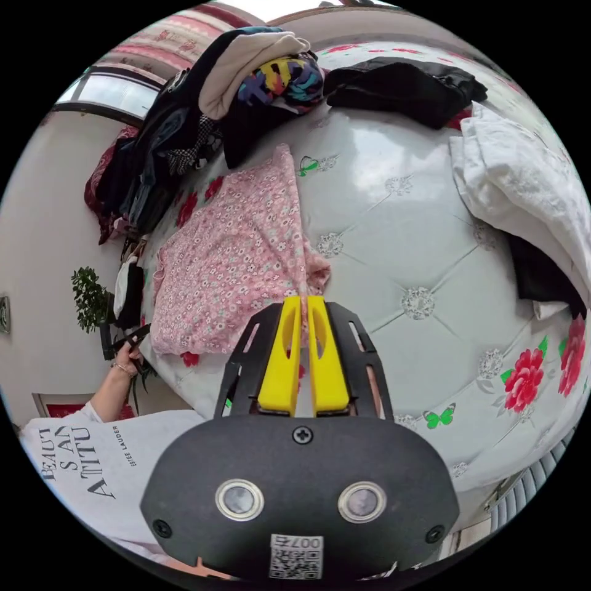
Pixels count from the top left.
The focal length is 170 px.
How far does the spot at pixel column 449, row 341 lie from the point of view of this shot in centimetres?
12.5

How far from the camera would you say the spot at pixel column 322, row 321 is in centimetres?
9.7

What's the depth to the spot at pixel column 300, row 144 in centimetres?
24.5

what depth is the spot at pixel column 191, row 233 at
Answer in centimetres.
34.3

Depth estimate for the spot at pixel column 188, row 186, please. Answer in centimetres.
49.2

Which one's nearer, the spot at pixel column 318, row 242 or the spot at pixel column 257, row 378?
spot at pixel column 257, row 378

Q: distance between the spot at pixel column 449, row 341 and the spot at pixel column 188, row 186 in centimetres?
82.0

